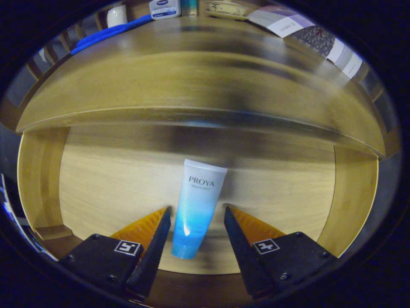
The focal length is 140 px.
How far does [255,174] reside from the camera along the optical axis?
0.153 metres

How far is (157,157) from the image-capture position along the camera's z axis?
0.496ft

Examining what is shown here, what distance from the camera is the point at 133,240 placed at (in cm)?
6.4

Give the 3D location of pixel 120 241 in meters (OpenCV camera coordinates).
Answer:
(-0.051, 0.061, 0.053)

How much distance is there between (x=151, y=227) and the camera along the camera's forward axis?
92mm

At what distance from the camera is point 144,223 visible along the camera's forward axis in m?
0.097

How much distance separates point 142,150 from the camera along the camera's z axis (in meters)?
0.150

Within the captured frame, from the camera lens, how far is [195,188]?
0.108m

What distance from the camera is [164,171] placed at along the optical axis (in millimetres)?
151

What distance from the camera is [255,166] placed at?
0.504 feet

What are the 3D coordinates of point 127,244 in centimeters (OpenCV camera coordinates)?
(-4.4, 6.1, 5.3)
